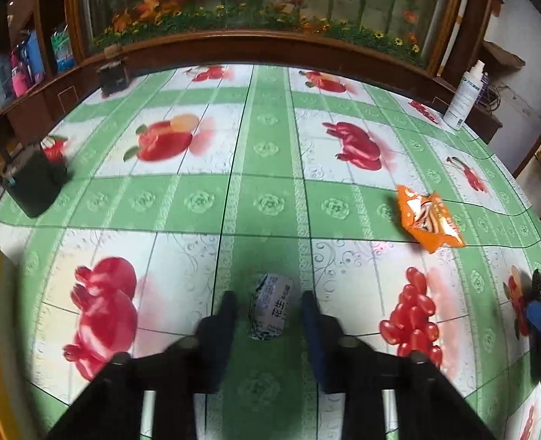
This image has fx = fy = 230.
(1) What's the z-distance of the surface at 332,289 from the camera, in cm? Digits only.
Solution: 14.0
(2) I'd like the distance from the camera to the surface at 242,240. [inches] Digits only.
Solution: 6.1
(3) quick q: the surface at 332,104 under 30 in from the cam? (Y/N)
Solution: Y
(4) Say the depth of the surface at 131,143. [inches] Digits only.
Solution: 8.4
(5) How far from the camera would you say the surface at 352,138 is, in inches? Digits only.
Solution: 9.7
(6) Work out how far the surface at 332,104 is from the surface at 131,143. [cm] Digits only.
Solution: 26.4
